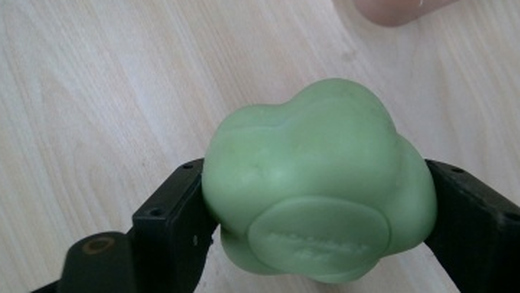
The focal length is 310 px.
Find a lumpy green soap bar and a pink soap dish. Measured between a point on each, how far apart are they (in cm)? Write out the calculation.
Lumpy green soap bar: at (319, 191), depth ≈ 6.8 cm
Pink soap dish: at (391, 2), depth ≈ 14.5 cm
Gap in the image plane ≈ 8.9 cm
Depth gap = 14.5 - 6.8 = 7.7 cm
Total distance = sqrt(gap in the image plane^2 + depth gap^2) = sqrt(8.9^2 + 7.7^2) = 11.8 cm
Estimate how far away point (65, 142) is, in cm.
15.8
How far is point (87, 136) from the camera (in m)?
0.159
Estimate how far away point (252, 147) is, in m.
0.072
